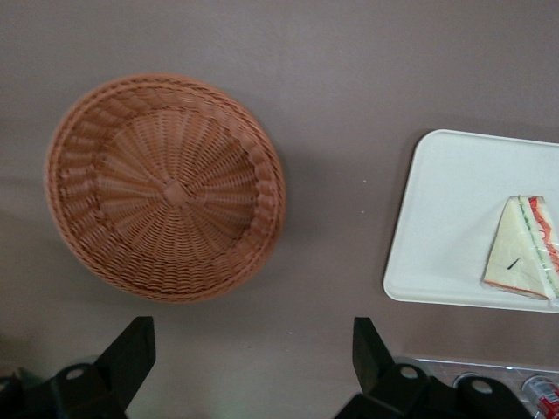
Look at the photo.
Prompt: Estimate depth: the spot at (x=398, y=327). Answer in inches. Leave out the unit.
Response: 22.1

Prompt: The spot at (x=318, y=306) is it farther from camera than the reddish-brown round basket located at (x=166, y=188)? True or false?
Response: true

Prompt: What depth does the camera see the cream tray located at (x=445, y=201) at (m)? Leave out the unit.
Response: 0.489

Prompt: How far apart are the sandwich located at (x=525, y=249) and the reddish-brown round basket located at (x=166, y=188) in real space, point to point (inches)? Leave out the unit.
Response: 19.3

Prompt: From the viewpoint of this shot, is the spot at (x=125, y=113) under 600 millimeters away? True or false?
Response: true

